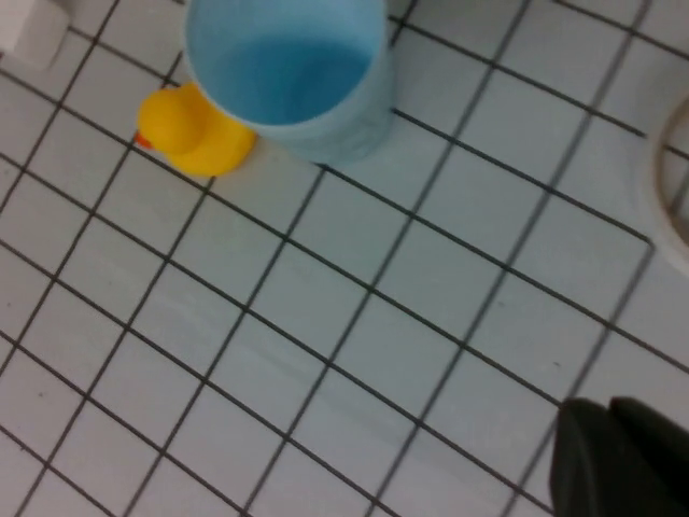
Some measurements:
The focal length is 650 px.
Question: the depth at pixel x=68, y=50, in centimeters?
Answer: 36.2 cm

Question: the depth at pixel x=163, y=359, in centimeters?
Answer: 33.0 cm

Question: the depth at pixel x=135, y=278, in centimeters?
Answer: 33.9 cm

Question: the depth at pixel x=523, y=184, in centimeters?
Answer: 31.1 cm

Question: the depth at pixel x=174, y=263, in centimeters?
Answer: 33.7 cm

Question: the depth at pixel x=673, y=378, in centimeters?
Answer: 28.8 cm

